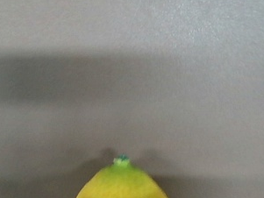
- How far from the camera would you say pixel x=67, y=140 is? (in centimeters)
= 20.9
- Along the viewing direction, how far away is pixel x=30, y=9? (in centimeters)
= 19.7
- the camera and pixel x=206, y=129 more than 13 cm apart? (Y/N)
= Y
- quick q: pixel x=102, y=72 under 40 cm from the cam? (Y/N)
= Y
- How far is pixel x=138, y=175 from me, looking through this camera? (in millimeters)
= 182
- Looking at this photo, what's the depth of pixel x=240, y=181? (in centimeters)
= 21.0
